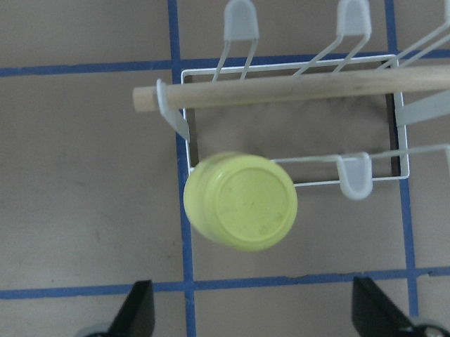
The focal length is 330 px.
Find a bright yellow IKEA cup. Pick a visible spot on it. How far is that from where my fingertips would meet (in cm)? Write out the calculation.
Where the fingertips would meet: at (250, 286), depth: about 16.0 cm
Bright yellow IKEA cup: at (241, 196), depth: about 19.2 cm
Forward = object depth - fingertip depth = 19.2 - 16.0 = 3.2 cm
Right of the fingertips: about -0.3 cm
Down from the fingertips: about -4.1 cm
Straight-line distance = sqrt(forward^2 + right^2 + down^2) = sqrt(3.2^2 + (-0.3)^2 + (-4.1)^2) = 5.2 cm
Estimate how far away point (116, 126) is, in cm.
34.8
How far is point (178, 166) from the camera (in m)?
0.348
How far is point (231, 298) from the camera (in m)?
0.347
